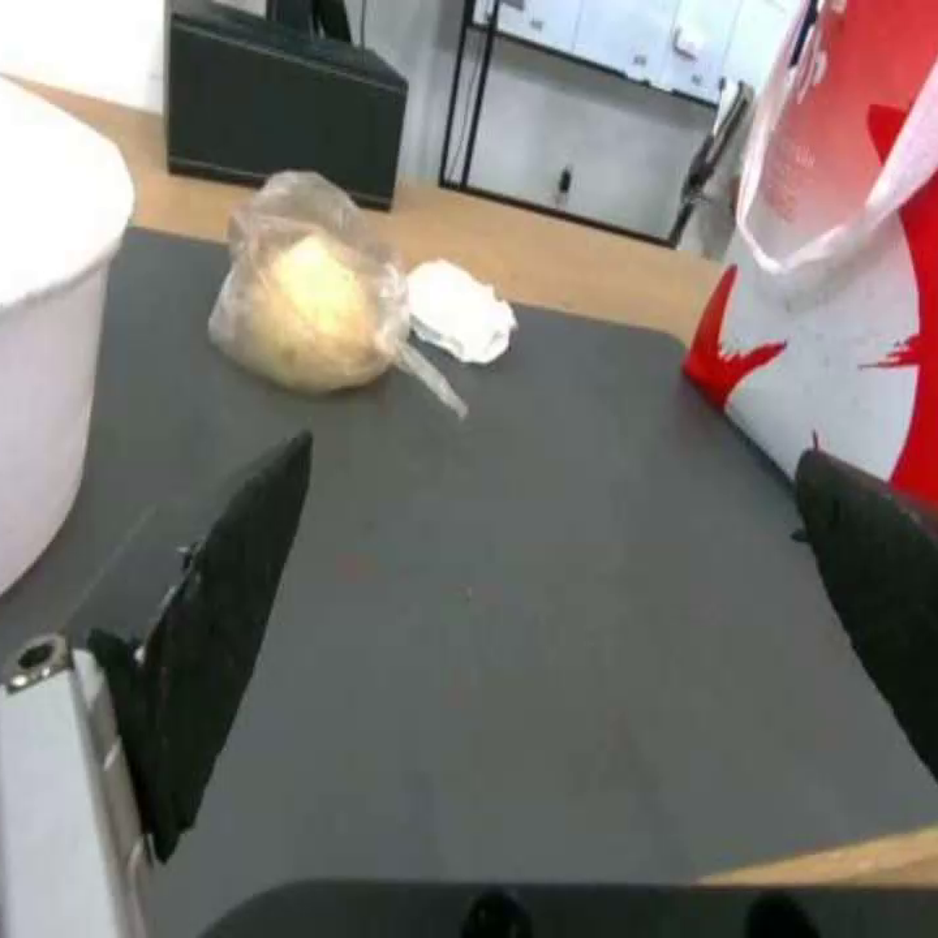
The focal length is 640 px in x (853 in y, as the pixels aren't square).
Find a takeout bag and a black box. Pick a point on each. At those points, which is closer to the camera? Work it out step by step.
Takeout bag: pixel (917, 314), depth: about 32.5 cm
Black box: pixel (266, 99), depth: about 54.0 cm
Depths: 32.5 < 54.0
Answer: takeout bag
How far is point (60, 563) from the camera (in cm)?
22.5
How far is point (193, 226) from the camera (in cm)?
47.0
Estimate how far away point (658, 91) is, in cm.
336.2
